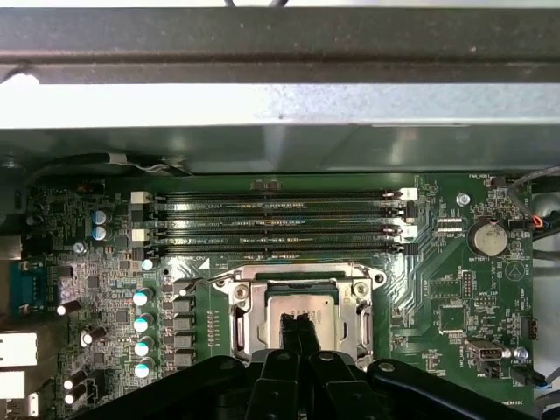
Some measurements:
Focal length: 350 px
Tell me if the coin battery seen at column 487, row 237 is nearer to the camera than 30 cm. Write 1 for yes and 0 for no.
1
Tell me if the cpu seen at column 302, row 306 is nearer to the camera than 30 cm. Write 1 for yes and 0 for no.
1
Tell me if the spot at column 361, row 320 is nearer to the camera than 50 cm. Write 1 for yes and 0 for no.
1
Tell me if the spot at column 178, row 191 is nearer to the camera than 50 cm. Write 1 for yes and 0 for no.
1
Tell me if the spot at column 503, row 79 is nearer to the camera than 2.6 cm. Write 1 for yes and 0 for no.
0
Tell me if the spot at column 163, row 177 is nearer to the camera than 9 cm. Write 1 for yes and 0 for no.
0
